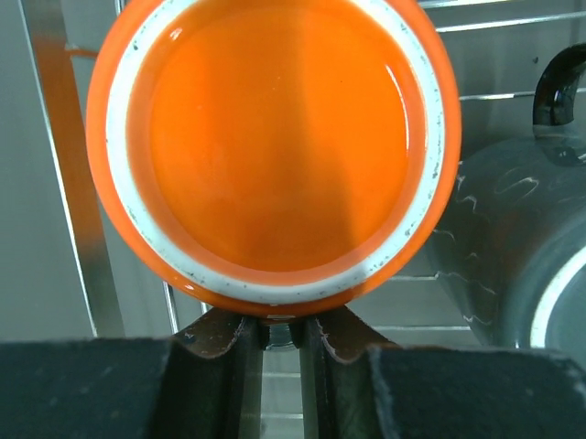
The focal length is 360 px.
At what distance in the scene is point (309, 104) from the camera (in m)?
0.07

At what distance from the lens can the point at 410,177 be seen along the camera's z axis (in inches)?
2.90

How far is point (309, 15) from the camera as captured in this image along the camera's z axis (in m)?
0.07

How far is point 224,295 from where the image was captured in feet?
0.27

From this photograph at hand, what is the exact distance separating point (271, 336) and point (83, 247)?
0.18 m

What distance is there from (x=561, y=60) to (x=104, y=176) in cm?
16.5

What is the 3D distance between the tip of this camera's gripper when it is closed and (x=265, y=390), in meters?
0.13

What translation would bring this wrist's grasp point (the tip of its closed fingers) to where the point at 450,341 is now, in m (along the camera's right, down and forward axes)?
(0.099, 0.052, 0.067)

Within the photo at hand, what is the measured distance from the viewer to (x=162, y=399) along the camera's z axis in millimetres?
32

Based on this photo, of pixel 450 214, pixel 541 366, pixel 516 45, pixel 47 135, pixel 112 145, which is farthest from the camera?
pixel 47 135

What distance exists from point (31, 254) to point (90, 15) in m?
0.15

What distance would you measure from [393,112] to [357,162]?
0.041ft

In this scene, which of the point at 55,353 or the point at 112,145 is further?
the point at 112,145

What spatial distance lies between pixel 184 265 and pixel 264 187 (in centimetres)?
2.2

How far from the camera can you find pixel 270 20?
0.219 ft

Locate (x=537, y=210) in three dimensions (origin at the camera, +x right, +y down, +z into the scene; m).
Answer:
(0.071, -0.003, 0.104)

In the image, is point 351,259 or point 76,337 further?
point 76,337

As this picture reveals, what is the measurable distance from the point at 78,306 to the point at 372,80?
248 millimetres

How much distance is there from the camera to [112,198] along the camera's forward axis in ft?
0.23

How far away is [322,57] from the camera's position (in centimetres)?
6.9

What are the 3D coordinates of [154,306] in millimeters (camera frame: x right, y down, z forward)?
(-91, 55, 234)

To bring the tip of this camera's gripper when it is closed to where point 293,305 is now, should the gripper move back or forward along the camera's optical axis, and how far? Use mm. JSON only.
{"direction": "back", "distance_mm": 63}

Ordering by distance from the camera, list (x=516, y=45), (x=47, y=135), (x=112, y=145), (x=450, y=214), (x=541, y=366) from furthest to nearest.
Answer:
(x=47, y=135)
(x=516, y=45)
(x=450, y=214)
(x=112, y=145)
(x=541, y=366)

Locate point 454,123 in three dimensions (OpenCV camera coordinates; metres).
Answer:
(0.033, -0.020, 0.073)

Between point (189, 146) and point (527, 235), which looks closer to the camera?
point (189, 146)

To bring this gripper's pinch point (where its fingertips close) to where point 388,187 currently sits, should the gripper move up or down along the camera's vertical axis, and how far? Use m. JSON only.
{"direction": "up", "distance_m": 0.027}

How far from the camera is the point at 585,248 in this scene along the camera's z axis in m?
0.09
